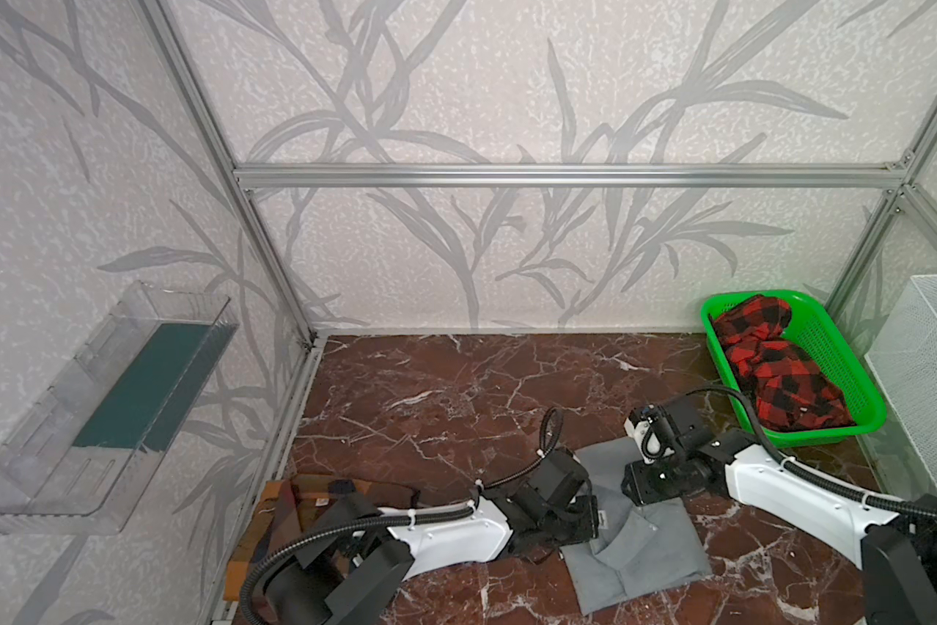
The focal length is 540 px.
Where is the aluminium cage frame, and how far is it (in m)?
(249, 177), 0.962 m
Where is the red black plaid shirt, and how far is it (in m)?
(785, 389), 1.062 m
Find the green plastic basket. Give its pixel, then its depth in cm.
(813, 329), 117.7 cm
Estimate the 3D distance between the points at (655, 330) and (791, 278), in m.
0.32
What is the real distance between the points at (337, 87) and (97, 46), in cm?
30.3
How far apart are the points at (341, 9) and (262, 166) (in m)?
0.32
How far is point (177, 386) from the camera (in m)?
0.67
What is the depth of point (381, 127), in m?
0.93
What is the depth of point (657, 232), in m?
1.10
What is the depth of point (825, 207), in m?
1.05
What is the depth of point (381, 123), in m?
0.92
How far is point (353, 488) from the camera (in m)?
0.95
